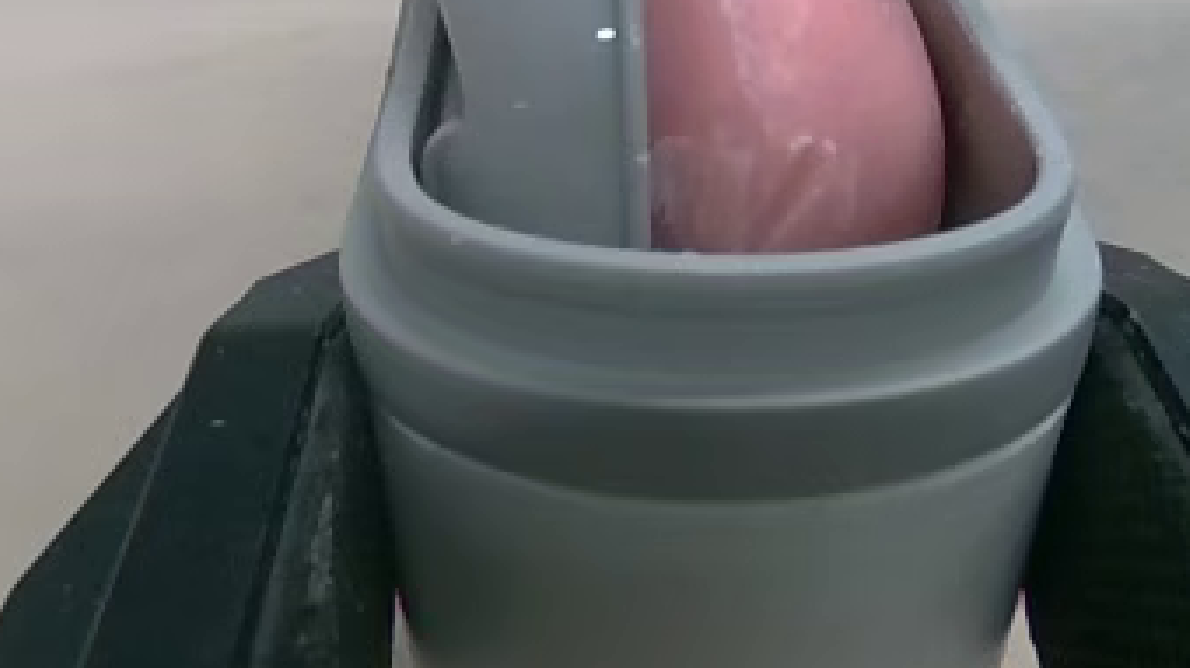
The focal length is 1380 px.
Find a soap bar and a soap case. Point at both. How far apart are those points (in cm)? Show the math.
Soap bar: pixel (775, 36), depth ≈ 7.7 cm
Soap case: pixel (719, 543), depth ≈ 6.9 cm
Offset across the image ≈ 2.7 cm
Depth offset = 7.7 − 6.9 = 0.8 cm
Total distance = √(offset across the image² + depth offset²) = √(2.7² + 0.8²) = 2.8 cm
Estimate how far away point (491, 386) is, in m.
0.07
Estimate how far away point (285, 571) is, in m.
0.06
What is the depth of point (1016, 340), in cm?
6.8
